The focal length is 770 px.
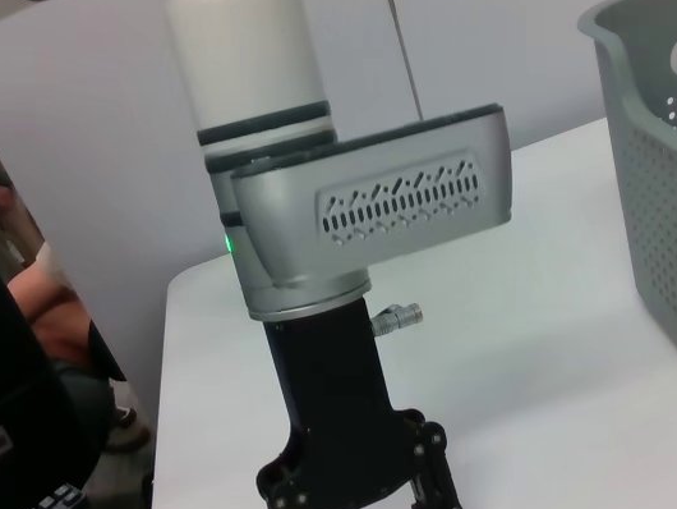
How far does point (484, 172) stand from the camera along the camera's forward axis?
1.031 feet

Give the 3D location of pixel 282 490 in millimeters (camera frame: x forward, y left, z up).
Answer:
(332, 24, -101)

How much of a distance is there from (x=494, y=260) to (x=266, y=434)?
23.0 centimetres

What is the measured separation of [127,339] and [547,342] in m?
0.488

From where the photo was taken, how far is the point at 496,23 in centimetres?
74.8

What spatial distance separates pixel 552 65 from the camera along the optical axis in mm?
778

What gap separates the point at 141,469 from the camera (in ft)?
5.352

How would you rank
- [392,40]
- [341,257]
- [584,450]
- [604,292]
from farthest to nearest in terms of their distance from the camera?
[392,40] → [604,292] → [584,450] → [341,257]

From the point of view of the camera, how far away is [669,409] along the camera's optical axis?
1.408 feet

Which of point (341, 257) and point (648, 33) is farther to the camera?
point (648, 33)

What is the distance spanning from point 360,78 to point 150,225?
253 millimetres

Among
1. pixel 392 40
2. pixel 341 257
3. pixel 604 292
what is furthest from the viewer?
pixel 392 40

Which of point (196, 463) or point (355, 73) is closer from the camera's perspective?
point (196, 463)

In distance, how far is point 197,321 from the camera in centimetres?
69.1

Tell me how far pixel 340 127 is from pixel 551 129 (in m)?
0.225

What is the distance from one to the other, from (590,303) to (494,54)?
325 millimetres

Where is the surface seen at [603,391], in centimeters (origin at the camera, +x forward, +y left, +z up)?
(45.7, -15.9, -8.2)

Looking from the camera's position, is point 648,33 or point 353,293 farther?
point 648,33

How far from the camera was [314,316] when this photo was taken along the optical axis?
322 mm

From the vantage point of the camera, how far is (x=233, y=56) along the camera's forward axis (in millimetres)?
304

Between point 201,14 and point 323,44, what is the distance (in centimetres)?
43.8

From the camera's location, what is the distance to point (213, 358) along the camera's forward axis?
631mm

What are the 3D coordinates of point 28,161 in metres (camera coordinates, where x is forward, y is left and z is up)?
(0.736, 0.285, 0.085)
